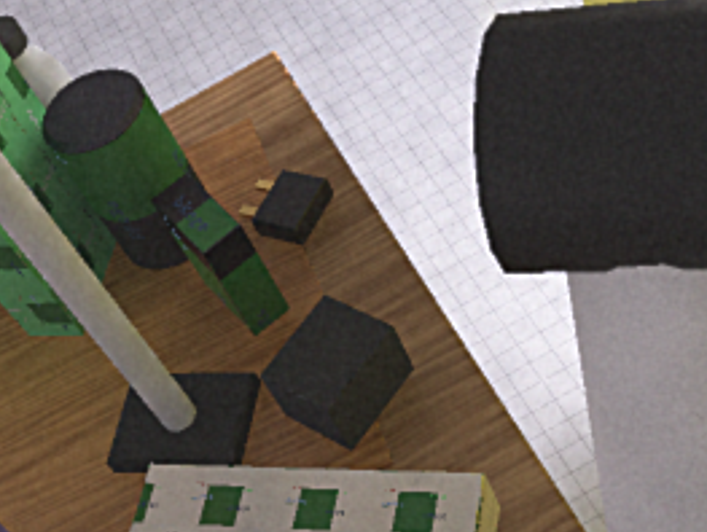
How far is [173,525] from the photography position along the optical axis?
2.303 ft

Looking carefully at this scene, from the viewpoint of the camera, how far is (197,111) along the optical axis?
95.6 centimetres

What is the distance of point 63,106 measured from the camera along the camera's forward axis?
0.80 m

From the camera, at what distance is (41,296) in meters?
0.82

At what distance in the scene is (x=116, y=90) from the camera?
2.612 feet

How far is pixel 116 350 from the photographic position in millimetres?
705

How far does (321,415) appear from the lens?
0.72 metres

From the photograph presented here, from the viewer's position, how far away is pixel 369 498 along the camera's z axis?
0.68m

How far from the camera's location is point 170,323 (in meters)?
0.84
